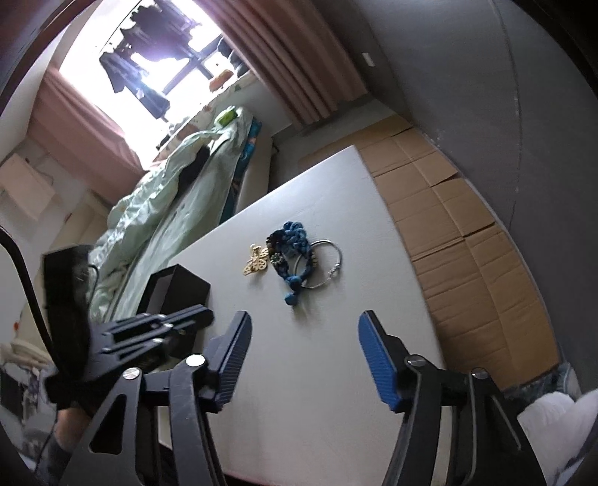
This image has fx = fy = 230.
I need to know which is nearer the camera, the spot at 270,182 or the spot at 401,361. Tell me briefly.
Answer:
The nearer one is the spot at 401,361.
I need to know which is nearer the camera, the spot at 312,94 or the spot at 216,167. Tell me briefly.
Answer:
The nearer one is the spot at 216,167.
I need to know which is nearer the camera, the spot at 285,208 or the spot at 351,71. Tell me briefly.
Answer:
The nearer one is the spot at 285,208.
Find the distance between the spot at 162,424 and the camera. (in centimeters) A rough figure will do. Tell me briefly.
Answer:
About 20 centimeters.
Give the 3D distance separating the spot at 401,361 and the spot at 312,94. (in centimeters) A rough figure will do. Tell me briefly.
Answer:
Around 163 centimeters, point to point.
